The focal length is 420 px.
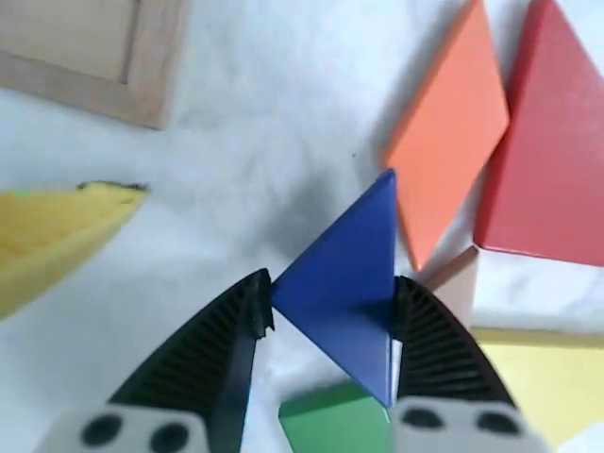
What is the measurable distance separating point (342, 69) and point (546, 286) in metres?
0.09

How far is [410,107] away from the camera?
0.11 meters

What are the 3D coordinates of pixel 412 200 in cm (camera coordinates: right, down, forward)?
(2.8, -0.7, 11.7)

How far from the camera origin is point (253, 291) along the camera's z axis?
0.11 m

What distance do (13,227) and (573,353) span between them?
144 millimetres

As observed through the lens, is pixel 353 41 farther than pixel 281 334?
No

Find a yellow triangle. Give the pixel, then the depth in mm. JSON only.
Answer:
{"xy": [538, 378], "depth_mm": 129}

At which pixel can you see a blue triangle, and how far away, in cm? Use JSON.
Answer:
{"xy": [344, 284], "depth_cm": 11.1}

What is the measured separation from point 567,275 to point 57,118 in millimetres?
152

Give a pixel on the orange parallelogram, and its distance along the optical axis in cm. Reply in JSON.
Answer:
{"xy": [448, 132], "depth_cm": 11.3}

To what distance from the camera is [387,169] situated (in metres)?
0.10

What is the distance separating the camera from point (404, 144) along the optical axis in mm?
112

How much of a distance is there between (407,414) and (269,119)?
3.12 inches

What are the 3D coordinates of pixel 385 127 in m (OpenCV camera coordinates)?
(0.020, -0.027, 0.115)

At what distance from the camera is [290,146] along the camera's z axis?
0.12m

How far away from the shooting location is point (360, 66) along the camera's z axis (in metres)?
0.11

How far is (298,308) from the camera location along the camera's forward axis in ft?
0.37

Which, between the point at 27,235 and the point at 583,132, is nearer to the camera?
the point at 27,235

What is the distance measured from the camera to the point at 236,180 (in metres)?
0.12

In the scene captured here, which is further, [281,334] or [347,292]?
[281,334]
